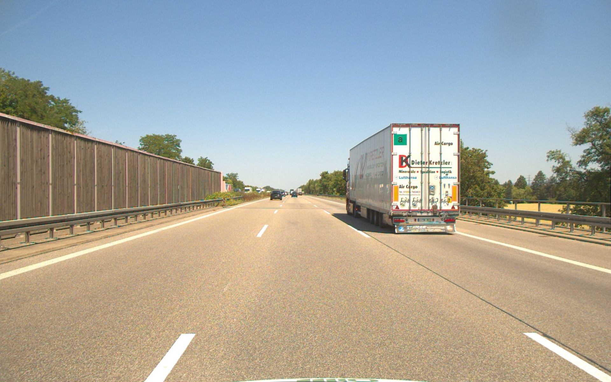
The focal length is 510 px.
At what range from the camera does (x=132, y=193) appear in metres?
25.8

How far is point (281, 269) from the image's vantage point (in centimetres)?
1034

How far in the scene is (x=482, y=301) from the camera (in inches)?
289

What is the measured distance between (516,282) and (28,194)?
13.9m

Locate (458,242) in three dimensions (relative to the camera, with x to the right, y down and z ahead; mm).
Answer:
(4644, 1631, 16181)

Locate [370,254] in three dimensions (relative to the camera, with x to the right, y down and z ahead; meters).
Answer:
(1.47, 1.57, 12.65)

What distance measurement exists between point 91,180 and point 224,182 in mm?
41473

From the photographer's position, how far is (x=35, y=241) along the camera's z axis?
14028mm

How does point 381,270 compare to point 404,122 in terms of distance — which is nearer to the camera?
point 381,270

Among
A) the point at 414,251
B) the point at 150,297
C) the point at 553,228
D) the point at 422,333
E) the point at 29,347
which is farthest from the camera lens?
the point at 553,228

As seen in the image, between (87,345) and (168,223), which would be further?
(168,223)

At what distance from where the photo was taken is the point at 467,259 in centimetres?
1199

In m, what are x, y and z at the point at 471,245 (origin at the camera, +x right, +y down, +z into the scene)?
(4.65, 1.60, 14.87)

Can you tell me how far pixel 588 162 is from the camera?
2342 inches

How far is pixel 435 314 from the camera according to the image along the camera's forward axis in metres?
6.60

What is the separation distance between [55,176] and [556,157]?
57.3 meters

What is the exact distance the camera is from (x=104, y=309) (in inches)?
261

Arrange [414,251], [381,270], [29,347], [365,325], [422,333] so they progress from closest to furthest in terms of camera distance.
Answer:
[29,347] → [422,333] → [365,325] → [381,270] → [414,251]

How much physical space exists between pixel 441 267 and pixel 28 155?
12.6 meters

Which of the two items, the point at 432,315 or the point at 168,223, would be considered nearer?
the point at 432,315

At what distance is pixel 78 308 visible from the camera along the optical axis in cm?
672

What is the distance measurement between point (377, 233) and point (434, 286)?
10659 mm

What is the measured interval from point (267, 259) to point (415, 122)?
8848 mm
